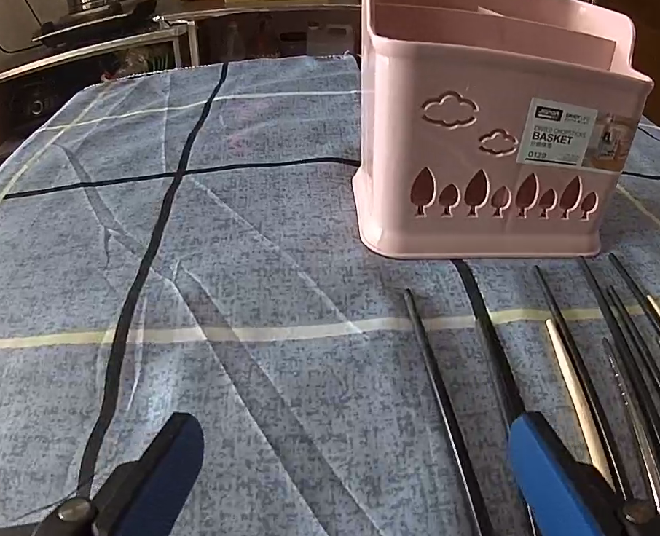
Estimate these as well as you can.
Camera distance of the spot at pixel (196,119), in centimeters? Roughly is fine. It's roughly 38 cm from the lens.
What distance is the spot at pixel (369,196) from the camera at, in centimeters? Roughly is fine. Depth: 24 cm.
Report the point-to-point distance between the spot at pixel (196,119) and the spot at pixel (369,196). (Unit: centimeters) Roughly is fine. It's about 22 cm.
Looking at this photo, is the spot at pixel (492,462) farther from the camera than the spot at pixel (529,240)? no
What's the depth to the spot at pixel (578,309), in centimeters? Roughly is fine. It's roughly 20 cm from the lens.
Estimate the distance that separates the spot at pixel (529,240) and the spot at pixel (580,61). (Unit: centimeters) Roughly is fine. It's about 11 cm.
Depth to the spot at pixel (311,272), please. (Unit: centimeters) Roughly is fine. It's roughly 22 cm from the lens.
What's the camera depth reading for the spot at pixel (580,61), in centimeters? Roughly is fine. Maybe 20 cm.
